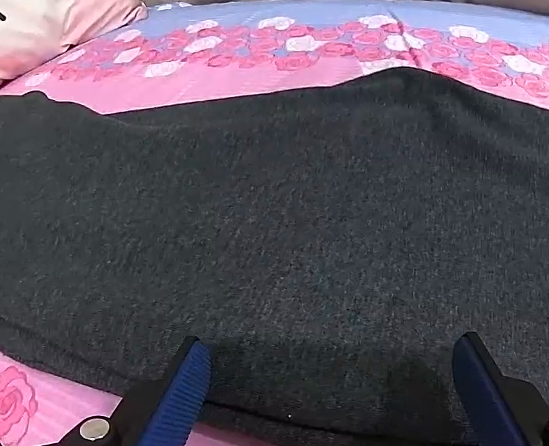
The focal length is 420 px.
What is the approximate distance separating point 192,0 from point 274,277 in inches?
21.24

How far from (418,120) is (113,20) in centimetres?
48.9

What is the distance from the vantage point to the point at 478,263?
6.05 inches

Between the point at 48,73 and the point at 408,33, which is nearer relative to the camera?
the point at 408,33

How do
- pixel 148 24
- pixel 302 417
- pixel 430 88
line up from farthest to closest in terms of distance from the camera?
1. pixel 148 24
2. pixel 430 88
3. pixel 302 417

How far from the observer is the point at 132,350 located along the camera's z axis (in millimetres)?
141

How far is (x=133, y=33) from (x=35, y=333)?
451 mm

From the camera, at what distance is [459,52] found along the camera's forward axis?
31.7 cm

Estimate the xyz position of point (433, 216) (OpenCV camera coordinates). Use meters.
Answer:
(0.069, -0.003, 0.173)

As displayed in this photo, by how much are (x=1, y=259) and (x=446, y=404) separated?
0.683 feet

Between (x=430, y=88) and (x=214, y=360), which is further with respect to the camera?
(x=430, y=88)

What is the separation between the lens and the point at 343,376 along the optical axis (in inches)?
5.10

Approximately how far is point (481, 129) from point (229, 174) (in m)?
0.138

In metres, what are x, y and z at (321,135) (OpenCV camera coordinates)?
(0.024, -0.046, 0.218)

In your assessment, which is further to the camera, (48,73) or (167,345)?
(48,73)

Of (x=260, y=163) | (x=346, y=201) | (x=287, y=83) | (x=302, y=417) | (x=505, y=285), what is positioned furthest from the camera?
(x=287, y=83)

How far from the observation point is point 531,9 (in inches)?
14.51

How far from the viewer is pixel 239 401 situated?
12.9 centimetres

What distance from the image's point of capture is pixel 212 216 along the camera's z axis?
0.608 ft

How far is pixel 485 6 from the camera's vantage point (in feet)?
1.298

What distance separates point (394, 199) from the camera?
183mm

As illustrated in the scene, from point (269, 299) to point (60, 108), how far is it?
0.692 ft

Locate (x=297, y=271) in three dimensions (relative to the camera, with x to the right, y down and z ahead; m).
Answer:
(0.009, 0.019, 0.161)
